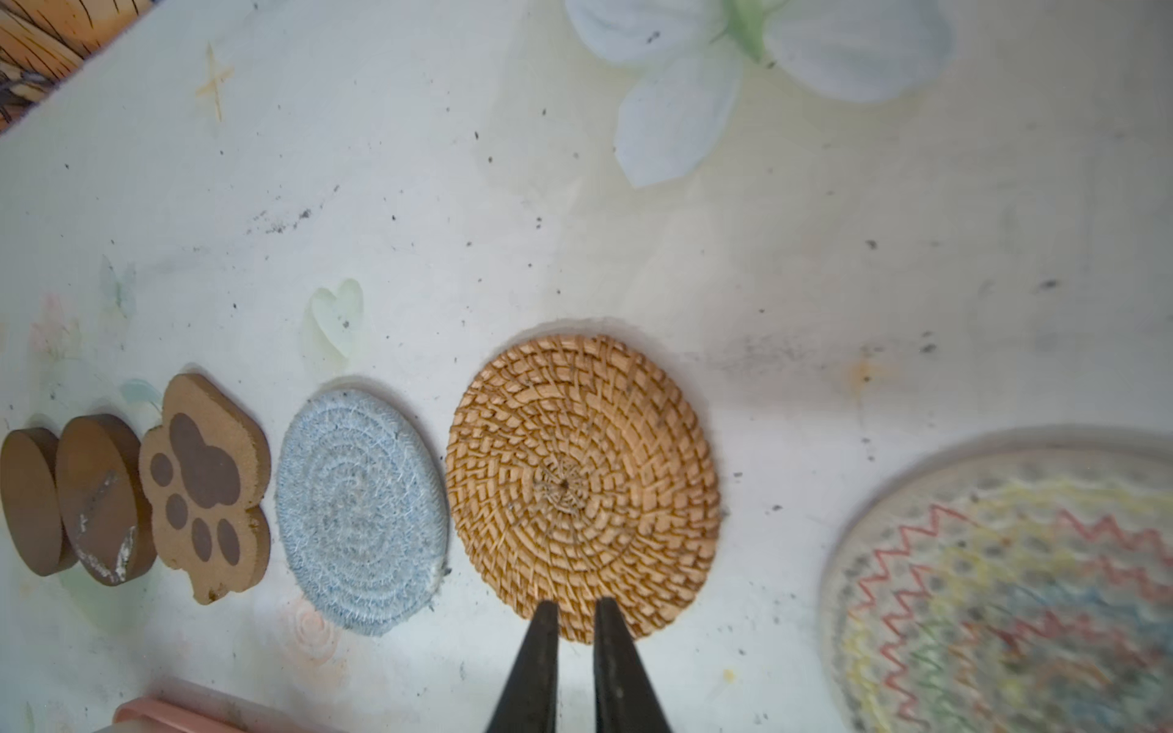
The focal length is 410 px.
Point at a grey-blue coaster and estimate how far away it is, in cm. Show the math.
Pixel: (360, 487)
Endpoints: (340, 389), (383, 632)
Apparent size = √((383 - 340)² + (632 - 389)²) = 247 px
True size ≈ 10.8 cm
Distance from the camera = focal length × true size / apparent size = 410 × 10.8 / 247 = 17.9 cm
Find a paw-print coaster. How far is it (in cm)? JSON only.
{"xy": [205, 454], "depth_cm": 23.1}
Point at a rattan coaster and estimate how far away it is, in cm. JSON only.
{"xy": [584, 497], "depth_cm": 14.8}
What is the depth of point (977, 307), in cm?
10.6
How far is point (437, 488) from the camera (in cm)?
17.4
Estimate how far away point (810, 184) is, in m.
0.117
